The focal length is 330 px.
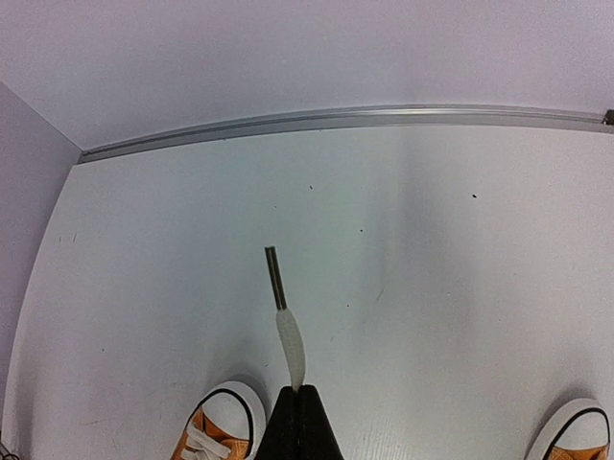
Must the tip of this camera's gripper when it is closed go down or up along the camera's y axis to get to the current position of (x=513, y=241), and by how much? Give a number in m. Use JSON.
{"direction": "up", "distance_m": 0.039}

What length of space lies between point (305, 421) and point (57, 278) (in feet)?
2.202

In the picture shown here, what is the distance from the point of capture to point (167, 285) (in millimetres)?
437

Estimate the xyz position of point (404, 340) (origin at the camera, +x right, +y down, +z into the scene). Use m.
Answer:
(0.107, 0.113, 0.316)

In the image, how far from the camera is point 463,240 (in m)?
0.338

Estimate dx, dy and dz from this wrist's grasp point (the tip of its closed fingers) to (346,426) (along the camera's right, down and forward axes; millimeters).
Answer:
(45, 150, 202)

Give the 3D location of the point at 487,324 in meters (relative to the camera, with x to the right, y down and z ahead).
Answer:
(0.193, 0.096, 0.293)

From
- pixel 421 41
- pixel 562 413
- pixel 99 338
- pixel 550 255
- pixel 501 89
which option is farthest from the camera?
pixel 99 338

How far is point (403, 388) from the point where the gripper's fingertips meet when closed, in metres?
0.250

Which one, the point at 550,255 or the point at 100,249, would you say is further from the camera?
the point at 100,249

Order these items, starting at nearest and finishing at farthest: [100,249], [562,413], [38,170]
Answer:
[562,413], [100,249], [38,170]

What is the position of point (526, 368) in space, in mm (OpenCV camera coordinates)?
(229, 140, 261)

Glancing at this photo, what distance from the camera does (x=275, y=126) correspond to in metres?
0.506

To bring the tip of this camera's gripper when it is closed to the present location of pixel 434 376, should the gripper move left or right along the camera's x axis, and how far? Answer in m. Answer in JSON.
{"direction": "right", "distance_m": 0.132}

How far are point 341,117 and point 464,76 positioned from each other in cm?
19.3

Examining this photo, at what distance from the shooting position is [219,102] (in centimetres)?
51.6

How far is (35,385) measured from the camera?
0.446 metres

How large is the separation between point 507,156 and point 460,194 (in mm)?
88

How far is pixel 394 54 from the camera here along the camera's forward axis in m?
0.376

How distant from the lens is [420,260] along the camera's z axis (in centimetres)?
34.5

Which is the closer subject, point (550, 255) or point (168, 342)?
point (550, 255)

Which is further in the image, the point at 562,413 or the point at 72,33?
the point at 72,33

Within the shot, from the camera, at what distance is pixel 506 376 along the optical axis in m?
0.265

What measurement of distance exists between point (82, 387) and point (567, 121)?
844 mm

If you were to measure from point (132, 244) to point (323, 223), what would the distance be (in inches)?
12.45

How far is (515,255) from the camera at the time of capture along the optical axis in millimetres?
310

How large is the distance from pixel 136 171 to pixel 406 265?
50.3 cm
